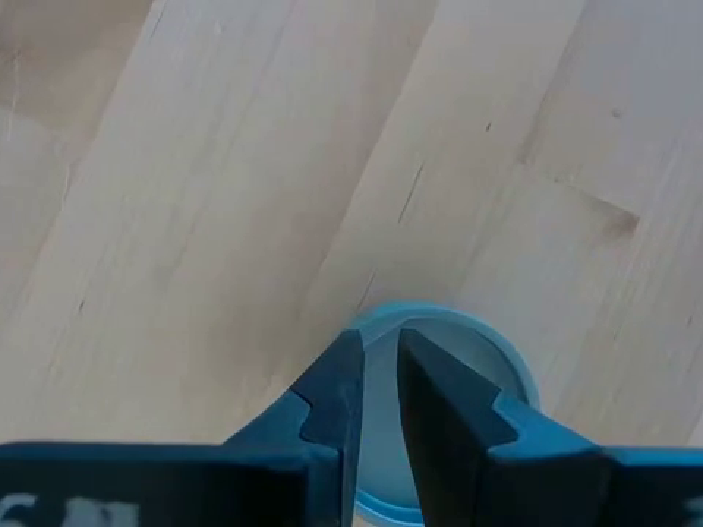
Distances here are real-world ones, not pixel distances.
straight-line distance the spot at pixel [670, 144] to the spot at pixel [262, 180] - 141 mm.
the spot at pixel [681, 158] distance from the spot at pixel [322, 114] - 125 mm.
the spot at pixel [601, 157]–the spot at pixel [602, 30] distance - 45 mm.
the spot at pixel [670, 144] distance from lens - 167 mm.
